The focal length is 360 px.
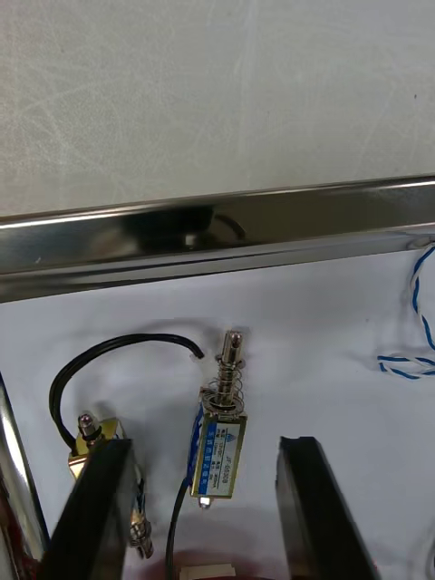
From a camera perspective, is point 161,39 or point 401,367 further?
point 401,367

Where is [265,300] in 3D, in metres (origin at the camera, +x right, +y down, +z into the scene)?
(0.018, 0.006, 0.115)

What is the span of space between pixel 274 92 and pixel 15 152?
0.074m

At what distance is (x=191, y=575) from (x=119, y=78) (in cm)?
17.2

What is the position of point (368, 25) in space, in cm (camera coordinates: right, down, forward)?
(4.6, -7.3, 10.1)

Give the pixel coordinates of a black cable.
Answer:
(91, 352)

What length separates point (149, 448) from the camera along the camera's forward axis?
0.122 meters

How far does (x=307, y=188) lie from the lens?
79mm

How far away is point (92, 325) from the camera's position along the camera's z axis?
0.109m

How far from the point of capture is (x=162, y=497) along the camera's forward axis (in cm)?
12.8

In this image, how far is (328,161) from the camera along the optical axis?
4.27 inches

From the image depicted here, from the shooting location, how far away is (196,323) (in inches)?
4.48

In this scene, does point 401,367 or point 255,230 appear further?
point 401,367

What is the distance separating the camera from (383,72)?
0.342ft

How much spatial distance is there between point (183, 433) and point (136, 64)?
0.378 feet

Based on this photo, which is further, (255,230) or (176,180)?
(176,180)

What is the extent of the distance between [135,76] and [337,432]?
0.135m

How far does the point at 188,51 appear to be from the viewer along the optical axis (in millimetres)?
96
